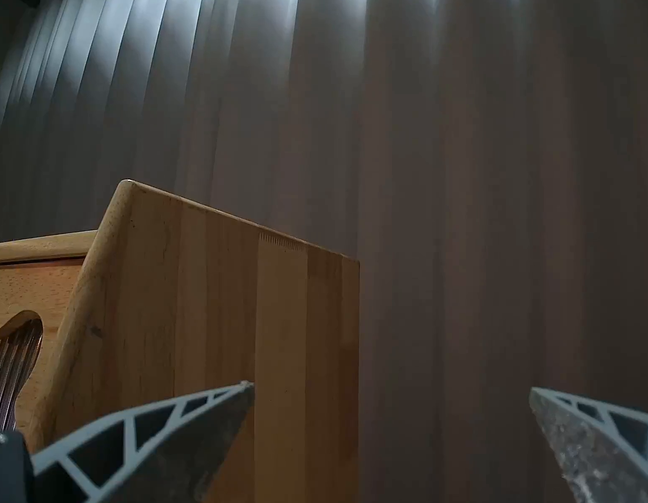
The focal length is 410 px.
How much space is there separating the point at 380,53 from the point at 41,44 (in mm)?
2000

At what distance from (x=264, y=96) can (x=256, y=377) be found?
1.179m

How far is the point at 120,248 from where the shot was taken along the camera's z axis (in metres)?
0.198

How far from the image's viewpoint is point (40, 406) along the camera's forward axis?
0.161 m

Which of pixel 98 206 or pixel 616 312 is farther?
pixel 98 206

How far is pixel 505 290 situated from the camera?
0.857 m

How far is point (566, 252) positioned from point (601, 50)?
51.5cm

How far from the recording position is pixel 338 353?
1.294 ft

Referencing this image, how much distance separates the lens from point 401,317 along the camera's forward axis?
0.972 metres

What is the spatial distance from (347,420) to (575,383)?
610 millimetres

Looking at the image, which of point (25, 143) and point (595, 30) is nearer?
point (595, 30)

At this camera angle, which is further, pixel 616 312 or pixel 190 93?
pixel 190 93

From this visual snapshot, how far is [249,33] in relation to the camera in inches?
53.87

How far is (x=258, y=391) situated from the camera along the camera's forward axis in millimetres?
280

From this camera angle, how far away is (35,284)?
24.9 cm

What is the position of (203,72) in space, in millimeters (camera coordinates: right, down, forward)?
(-408, -594, 1389)

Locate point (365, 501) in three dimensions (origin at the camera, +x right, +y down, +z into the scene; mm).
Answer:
(87, 601, 919)

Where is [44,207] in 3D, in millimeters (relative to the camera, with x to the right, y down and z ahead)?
(-1166, -188, 1708)

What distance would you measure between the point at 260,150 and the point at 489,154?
0.677 metres

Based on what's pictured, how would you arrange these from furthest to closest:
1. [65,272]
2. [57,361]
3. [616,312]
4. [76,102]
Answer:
[76,102] > [616,312] > [65,272] > [57,361]

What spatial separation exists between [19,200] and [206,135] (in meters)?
1.123

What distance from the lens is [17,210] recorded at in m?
1.827

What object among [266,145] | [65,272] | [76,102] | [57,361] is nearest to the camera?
[57,361]
